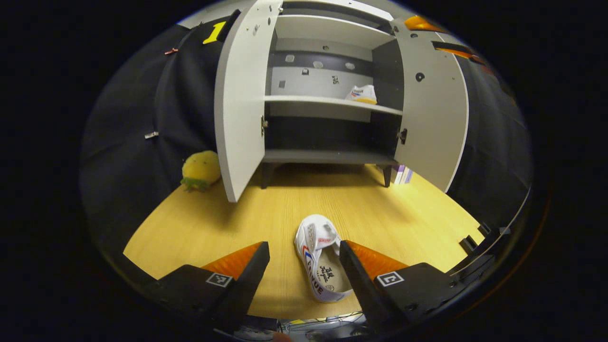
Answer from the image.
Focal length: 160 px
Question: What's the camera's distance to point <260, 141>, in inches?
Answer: 16 inches.

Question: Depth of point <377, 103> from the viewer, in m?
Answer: 0.58 meters.

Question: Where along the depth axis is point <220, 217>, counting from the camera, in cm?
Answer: 35 centimeters.

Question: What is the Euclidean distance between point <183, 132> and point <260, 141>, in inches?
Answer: 27 inches.

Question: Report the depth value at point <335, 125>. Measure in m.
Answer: 0.67 meters.

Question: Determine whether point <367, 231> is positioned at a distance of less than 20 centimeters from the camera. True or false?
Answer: False.

